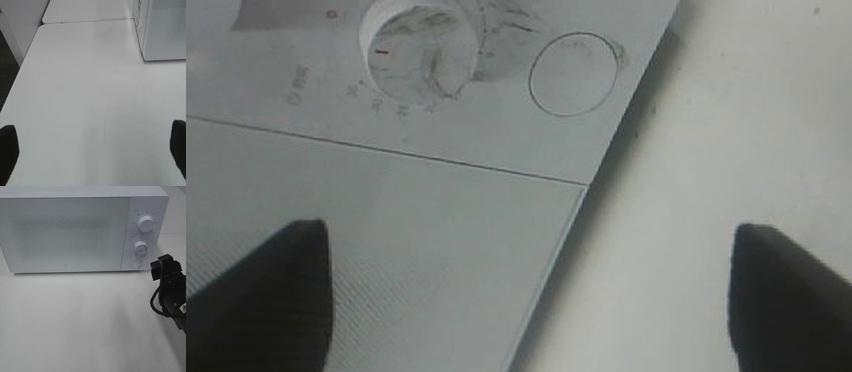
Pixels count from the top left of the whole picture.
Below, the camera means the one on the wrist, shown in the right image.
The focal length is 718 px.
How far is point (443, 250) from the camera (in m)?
0.293
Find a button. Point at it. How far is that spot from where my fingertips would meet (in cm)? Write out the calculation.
Where the fingertips would meet: pixel (532, 271), depth: about 12.0 cm
Button: pixel (571, 74), depth: about 27.2 cm
Ahead = object depth - fingertip depth = 27.2 - 12.0 = 15.2 cm
Right of the fingertips: about 1.5 cm
Down from the fingertips: about -3.6 cm
Distance = sqrt(ahead^2 + right^2 + down^2) = sqrt(15.2^2 + 1.5^2 + (-3.6)^2) = 15.7 cm
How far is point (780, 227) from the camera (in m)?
0.228
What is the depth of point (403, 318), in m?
0.304
